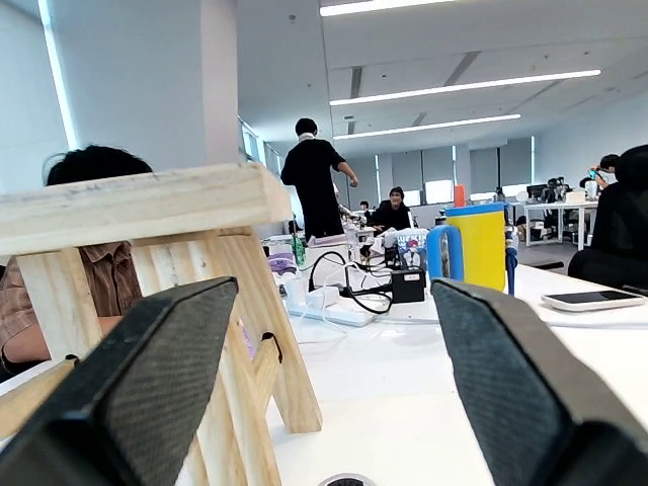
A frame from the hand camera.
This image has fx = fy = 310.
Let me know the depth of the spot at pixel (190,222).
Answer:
About 12.3 cm
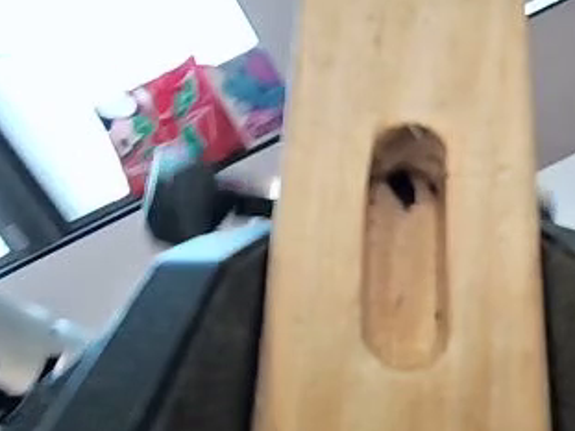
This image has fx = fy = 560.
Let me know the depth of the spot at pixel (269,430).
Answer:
About 7.3 cm
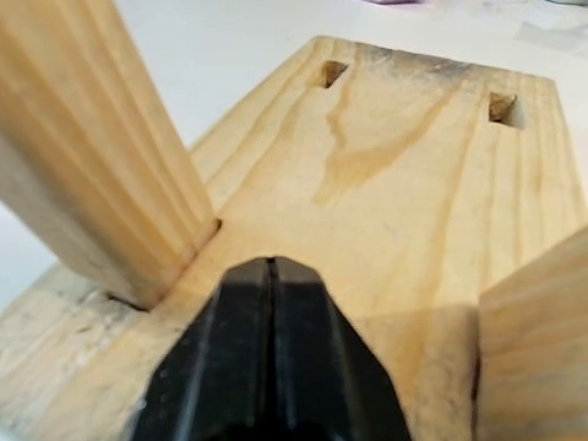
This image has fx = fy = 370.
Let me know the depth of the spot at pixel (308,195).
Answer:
About 12.6 cm
